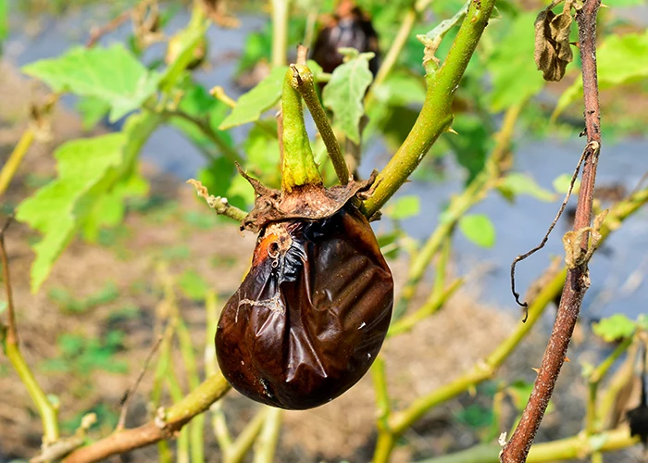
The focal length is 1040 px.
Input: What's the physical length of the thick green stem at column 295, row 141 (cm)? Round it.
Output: 4 centimeters.
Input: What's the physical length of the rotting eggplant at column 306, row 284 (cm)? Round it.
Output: 13 centimeters.
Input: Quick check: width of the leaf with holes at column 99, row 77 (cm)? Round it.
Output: 4 centimeters.
